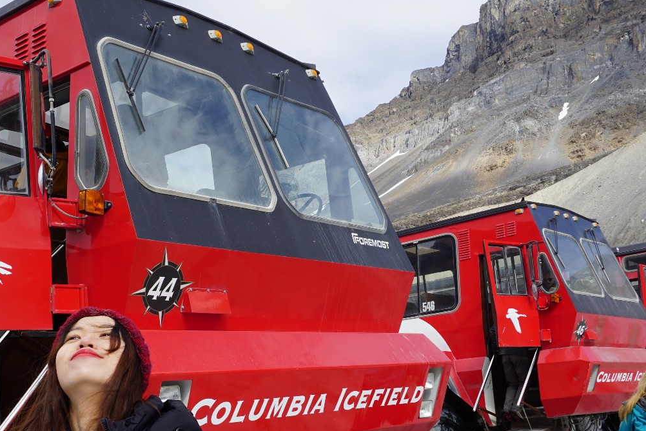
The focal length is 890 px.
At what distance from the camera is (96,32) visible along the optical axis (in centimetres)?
402

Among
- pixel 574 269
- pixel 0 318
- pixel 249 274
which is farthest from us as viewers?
pixel 574 269

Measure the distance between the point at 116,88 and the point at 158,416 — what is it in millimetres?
2322

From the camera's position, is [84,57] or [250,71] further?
[250,71]

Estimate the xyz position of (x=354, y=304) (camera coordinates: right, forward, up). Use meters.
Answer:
(0.17, 4.76, -0.47)

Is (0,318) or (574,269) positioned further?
(574,269)

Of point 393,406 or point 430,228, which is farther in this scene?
point 430,228

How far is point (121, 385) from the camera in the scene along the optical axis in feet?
6.84

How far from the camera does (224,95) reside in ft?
15.2

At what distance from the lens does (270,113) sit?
192 inches

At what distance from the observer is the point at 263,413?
3.76 m

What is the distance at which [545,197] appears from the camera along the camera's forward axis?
229 ft

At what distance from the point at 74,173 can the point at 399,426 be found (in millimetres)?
2108

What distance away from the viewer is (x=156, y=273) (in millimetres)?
3633

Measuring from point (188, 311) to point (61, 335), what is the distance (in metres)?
1.52

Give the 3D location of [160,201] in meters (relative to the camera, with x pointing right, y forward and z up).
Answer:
(-0.70, 3.81, 0.06)

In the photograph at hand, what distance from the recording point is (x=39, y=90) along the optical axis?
382 centimetres

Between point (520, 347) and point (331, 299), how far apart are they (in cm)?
515

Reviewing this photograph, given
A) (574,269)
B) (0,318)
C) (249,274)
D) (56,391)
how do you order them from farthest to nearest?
(574,269) > (249,274) > (0,318) > (56,391)

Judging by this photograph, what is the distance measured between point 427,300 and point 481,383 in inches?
50.1

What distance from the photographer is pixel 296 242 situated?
444 cm

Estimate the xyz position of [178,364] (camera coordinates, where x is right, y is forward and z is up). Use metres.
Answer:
(-0.56, 3.41, -0.58)

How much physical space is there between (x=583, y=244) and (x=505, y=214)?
1.25 meters
